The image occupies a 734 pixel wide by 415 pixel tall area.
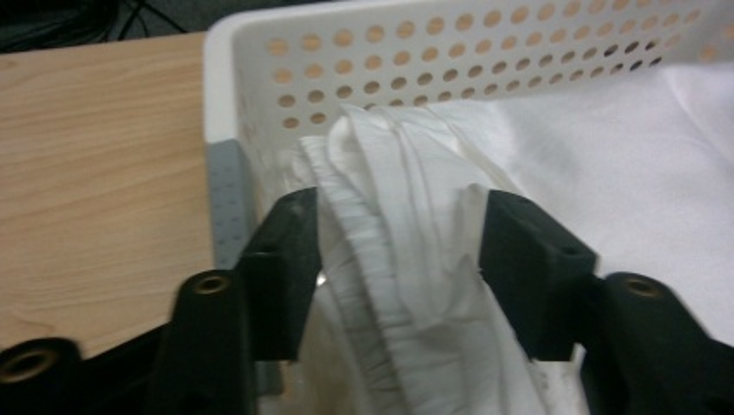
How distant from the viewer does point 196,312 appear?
0.062 m

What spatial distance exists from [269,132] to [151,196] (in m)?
0.075

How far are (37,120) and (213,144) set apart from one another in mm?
185

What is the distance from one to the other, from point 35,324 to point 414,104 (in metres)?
0.217

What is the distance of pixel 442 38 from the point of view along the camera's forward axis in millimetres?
185

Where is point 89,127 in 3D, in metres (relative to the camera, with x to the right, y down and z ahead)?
(-0.168, -0.049, 0.226)

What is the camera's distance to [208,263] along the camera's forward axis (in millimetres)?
189

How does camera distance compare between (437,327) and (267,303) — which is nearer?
(267,303)

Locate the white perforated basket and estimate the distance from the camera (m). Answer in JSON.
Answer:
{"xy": [260, 95], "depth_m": 0.181}

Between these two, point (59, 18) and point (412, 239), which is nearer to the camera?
point (412, 239)

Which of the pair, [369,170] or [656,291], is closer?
[656,291]

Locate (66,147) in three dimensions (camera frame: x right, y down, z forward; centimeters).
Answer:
(-17.6, -3.5, 21.8)

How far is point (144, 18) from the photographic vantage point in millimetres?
1194

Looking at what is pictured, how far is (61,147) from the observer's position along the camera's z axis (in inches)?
8.59

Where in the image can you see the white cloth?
(606, 163)

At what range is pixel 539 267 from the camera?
0.249ft

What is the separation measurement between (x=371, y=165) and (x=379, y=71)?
0.249ft

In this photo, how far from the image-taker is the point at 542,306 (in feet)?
0.247

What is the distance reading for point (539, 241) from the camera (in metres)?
0.077
